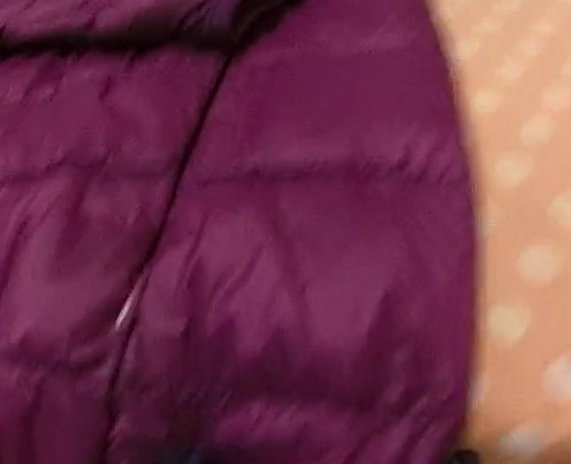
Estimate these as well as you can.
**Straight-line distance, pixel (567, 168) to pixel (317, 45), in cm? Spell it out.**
nine centimetres

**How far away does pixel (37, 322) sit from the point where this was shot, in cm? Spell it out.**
eleven centimetres

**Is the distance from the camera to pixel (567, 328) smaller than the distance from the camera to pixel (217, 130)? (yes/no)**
yes

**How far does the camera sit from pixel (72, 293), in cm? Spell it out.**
eleven centimetres

